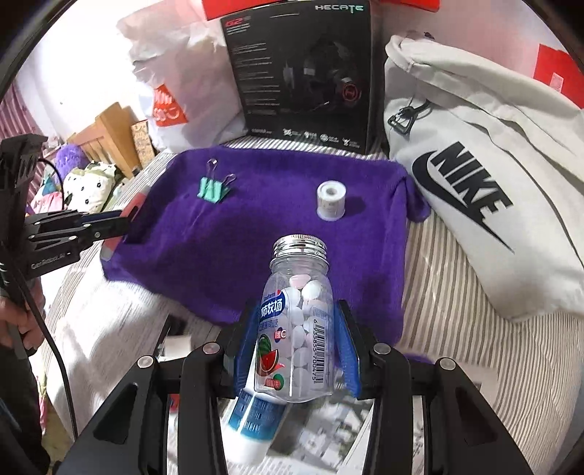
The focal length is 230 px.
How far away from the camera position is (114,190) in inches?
31.13

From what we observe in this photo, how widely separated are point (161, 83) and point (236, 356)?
0.35 metres

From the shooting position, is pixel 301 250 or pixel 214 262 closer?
pixel 301 250

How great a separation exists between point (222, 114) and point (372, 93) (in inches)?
9.53

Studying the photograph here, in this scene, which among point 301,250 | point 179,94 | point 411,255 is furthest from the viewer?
point 179,94

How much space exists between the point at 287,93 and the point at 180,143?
21.8cm

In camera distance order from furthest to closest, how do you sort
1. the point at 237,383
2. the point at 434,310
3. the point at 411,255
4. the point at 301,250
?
the point at 411,255, the point at 434,310, the point at 301,250, the point at 237,383

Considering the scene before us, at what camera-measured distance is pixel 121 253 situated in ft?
0.70

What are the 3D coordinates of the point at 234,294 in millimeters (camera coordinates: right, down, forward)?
(-59, 43, 203)

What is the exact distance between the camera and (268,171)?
0.934 ft

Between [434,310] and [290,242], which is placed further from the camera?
[434,310]

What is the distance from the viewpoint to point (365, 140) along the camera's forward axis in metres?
0.28

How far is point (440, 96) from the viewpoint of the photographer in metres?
0.16

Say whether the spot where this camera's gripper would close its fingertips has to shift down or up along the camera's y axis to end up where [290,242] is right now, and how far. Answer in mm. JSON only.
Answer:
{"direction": "up", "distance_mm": 39}

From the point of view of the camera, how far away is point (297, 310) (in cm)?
9.2

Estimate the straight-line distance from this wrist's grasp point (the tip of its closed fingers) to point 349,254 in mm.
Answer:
101

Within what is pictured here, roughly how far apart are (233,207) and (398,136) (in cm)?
22.3

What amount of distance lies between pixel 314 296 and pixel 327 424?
0.12 m

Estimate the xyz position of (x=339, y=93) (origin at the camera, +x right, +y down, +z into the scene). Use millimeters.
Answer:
(54, -200, 236)

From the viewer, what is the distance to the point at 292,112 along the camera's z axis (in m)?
0.29

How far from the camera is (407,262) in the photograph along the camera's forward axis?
0.21 m

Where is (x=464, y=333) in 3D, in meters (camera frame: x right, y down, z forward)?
(0.156, 0.079, 0.157)

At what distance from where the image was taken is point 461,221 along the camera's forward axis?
17.7 cm

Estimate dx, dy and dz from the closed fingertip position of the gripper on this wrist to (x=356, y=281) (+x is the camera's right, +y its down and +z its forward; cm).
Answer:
(5.2, -0.7, 6.6)

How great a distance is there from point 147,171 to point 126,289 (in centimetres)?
27.5

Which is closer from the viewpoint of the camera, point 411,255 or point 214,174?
point 411,255

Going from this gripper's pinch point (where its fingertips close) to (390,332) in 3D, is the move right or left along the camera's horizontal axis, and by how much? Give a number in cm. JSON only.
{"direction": "right", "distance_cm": 6.3}
